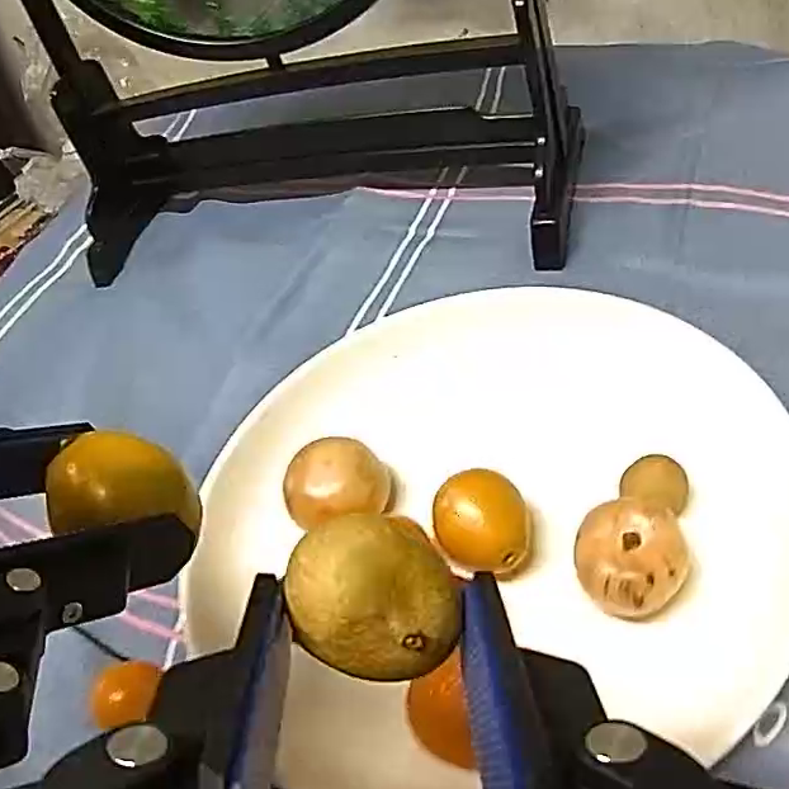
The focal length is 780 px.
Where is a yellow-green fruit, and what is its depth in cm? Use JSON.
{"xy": [372, 599], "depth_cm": 11.5}
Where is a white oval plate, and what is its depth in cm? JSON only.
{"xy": [548, 387], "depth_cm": 35.5}
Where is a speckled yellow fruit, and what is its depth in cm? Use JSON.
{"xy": [104, 478], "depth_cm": 17.6}
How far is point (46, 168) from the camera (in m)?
1.29
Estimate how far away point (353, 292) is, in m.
0.46
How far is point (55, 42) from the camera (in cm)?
49.8
